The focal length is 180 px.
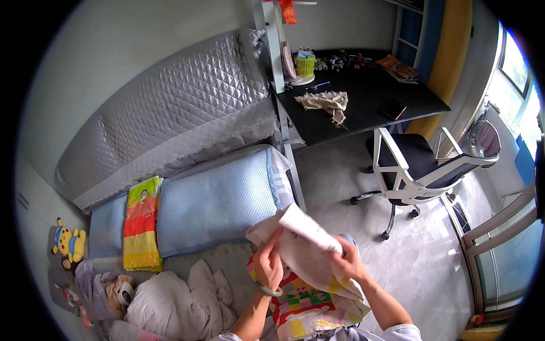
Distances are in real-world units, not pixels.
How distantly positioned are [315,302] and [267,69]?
95.8 centimetres

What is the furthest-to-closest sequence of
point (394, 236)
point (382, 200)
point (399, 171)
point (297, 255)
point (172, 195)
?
point (382, 200) → point (394, 236) → point (172, 195) → point (399, 171) → point (297, 255)

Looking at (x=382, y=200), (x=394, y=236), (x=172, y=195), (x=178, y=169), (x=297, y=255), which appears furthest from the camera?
(x=382, y=200)

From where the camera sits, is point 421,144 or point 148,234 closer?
point 148,234

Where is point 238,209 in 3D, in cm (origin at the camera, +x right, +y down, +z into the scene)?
(-17.9, 12.1, 70.2)

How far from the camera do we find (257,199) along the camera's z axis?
73.3cm

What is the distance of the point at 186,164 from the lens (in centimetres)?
86.0

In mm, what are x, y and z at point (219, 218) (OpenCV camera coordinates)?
(-258, 162, 681)

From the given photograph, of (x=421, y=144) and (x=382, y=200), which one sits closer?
(x=421, y=144)

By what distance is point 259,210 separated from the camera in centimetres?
71.5

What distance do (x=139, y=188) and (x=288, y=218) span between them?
1.028 m

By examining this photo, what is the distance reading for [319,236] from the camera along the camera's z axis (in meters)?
0.339

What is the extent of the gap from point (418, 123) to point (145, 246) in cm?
189.7

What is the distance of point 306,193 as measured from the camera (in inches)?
51.28

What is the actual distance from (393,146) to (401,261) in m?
0.822

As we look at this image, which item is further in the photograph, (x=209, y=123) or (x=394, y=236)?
(x=394, y=236)

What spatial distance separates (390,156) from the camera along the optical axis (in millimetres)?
672

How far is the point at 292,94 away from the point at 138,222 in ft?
3.496

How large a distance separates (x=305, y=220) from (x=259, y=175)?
48.3cm

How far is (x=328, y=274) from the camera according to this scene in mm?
420

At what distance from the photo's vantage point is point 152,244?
65.7cm

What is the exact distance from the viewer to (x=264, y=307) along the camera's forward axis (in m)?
0.328

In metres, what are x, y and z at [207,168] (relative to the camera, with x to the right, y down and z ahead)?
(-0.424, -0.065, 0.929)
